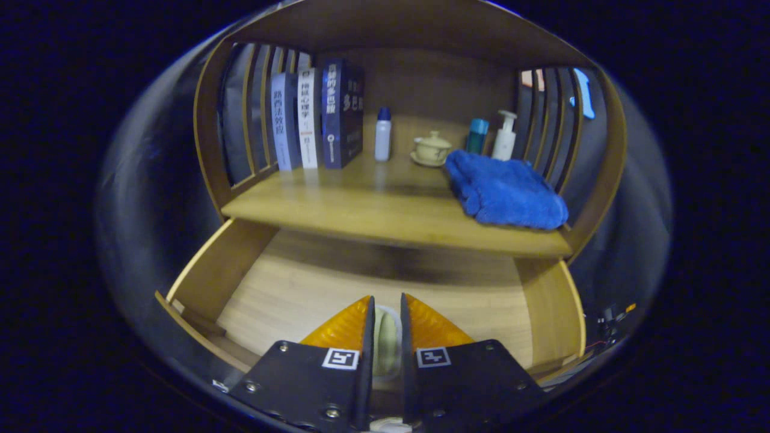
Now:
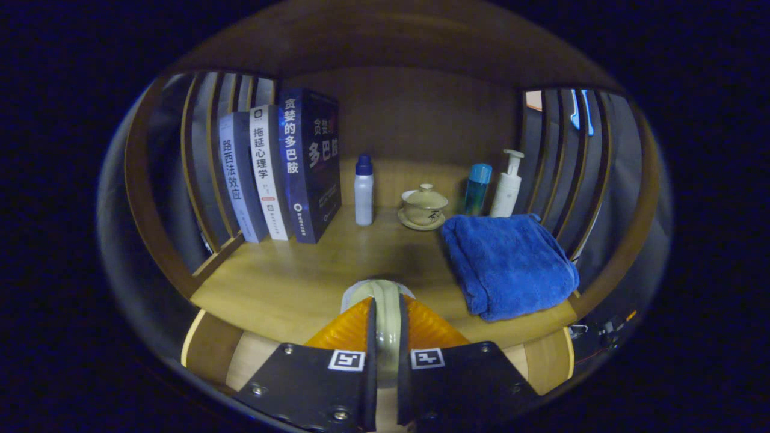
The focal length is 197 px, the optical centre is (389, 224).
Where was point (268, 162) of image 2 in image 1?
[311, 106]
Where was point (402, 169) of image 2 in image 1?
[416, 124]
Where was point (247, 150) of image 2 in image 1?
[293, 99]
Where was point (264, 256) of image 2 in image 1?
[295, 178]
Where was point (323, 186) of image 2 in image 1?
[350, 128]
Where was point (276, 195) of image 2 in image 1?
[313, 129]
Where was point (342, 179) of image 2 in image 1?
[365, 128]
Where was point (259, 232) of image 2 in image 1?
[293, 161]
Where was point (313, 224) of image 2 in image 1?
[341, 152]
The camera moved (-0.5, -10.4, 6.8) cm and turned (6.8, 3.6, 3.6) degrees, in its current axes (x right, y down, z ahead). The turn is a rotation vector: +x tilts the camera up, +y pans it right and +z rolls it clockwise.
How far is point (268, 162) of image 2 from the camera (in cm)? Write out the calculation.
Match in image 1: (311, 106)
Lens distortion: too large to triangulate
Depth by eye ≈ 22.7 cm
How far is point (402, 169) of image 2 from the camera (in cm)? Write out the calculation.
Match in image 1: (416, 124)
Lens distortion: too large to triangulate
Depth by eye ≈ 38.9 cm
